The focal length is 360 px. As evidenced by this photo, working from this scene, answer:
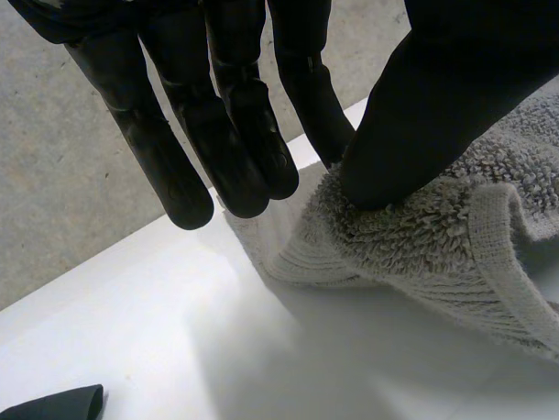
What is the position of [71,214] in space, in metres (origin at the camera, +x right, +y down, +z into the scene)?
(-0.321, 0.006, 0.556)

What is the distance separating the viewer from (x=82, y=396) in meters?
0.212

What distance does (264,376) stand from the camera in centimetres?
18.7

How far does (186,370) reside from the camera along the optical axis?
0.717 ft

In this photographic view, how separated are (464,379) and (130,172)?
55.2cm

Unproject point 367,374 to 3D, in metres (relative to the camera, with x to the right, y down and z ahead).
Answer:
(0.040, 0.075, 0.161)

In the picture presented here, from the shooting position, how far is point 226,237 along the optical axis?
1.247 feet

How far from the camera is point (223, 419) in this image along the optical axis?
0.572 feet

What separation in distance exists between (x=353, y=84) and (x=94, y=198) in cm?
50.9

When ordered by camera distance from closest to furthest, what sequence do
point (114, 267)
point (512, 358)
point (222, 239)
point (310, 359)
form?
point (512, 358)
point (310, 359)
point (222, 239)
point (114, 267)

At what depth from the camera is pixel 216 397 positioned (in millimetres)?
189

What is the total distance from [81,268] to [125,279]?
19.2 cm

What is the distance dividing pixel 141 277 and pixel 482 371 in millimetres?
338

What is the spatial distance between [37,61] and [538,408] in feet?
2.080

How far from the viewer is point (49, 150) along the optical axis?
1.737 ft

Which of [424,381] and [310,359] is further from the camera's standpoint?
[310,359]

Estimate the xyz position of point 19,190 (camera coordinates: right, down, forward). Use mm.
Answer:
(-377, -28, 524)

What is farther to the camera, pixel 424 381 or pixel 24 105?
pixel 24 105

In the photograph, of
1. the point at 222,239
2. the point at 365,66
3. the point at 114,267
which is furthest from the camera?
the point at 365,66

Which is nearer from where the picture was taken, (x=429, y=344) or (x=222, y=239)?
(x=429, y=344)

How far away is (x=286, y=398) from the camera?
0.554ft

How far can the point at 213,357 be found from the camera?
0.718 feet

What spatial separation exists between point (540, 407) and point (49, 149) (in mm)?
610
